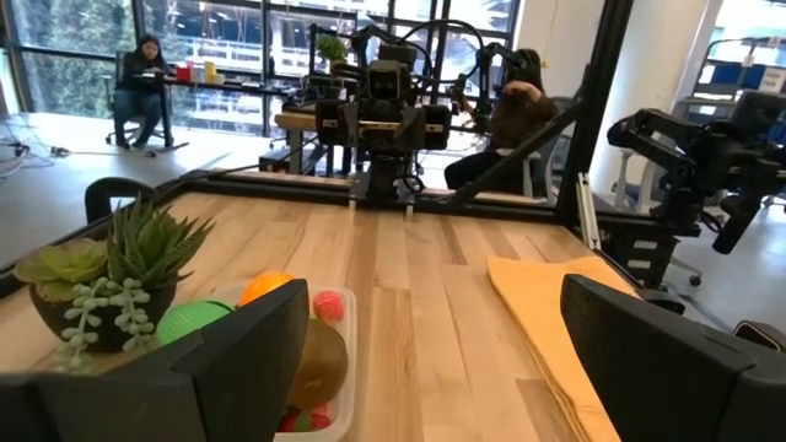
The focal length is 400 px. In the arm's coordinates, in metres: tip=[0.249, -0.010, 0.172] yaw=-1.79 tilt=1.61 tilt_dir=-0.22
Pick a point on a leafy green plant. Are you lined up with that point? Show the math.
Leafy green plant: at (66, 264)
Where the gripper would land if it went straight down: below the image
Error right in the image ≈ -0.260 m
Error up in the image ≈ 0.188 m
Image right, in the arm's axes = (cos(yaw), sin(yaw)) = (cos(-1.79), sin(-1.79)) = (-0.217, -0.976)
Image up, in the arm's axes = (-sin(yaw), cos(yaw)) = (0.976, -0.217)
Move = error right × image right + error up × image up = -0.260 × (-0.217, -0.976) + 0.188 × (0.976, -0.217) = (0.240, 0.213) m
New position = tip + move = (0.249, -0.010) + (0.240, 0.213) = (0.489, 0.203) m
Distance to move = √(0.240² + 0.213²) = 0.321 m
Lined up (within 0.02 m)? 0.321 ≥ 0.02, so no
